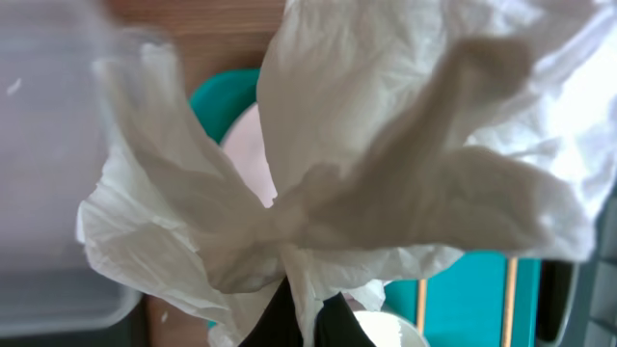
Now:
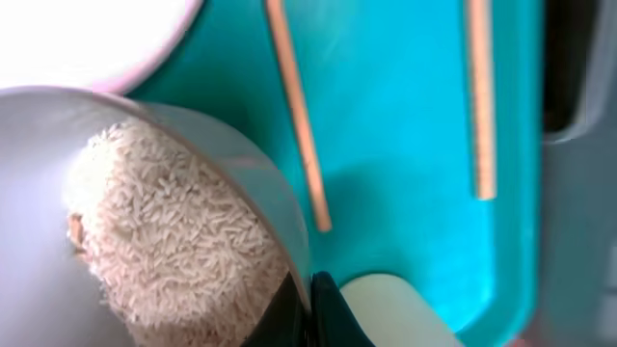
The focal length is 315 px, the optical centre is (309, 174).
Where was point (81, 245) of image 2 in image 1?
out of view
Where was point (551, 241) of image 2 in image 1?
out of view
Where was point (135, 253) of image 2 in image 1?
out of view
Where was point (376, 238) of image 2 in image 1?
out of view
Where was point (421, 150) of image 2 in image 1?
[474, 332]
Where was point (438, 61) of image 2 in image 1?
[490, 293]
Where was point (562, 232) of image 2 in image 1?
out of view
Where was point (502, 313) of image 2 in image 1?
out of view
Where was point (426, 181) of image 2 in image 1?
out of view
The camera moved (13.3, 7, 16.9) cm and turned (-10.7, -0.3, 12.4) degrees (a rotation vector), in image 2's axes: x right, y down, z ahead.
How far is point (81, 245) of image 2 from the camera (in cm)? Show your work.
Same point in image 1: out of view, so can't triangulate
Estimated depth ≈ 13.0 cm
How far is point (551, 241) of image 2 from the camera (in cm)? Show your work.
Same point in image 1: out of view, so can't triangulate
Estimated depth ≈ 16.5 cm
